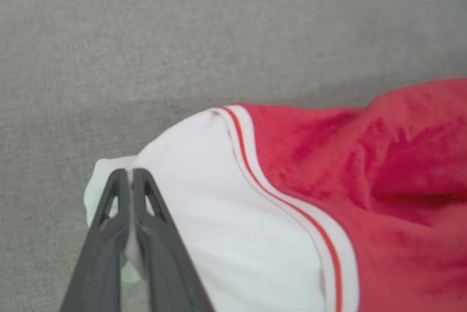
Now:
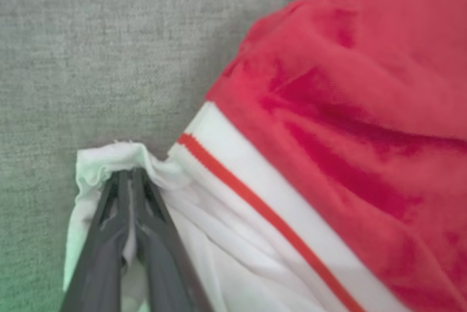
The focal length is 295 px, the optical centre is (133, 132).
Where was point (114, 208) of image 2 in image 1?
on the gripper
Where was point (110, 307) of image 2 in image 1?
on the gripper
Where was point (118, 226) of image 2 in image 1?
on the gripper
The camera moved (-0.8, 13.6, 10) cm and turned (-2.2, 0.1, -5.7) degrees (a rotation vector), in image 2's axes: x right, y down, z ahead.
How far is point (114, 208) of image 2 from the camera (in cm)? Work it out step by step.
Match in image 1: it moves with the camera, so can't triangulate
Depth by eye ≈ 8.0 cm
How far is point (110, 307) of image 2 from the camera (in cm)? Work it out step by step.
Match in image 1: it moves with the camera, so can't triangulate
Depth by eye ≈ 5.9 cm
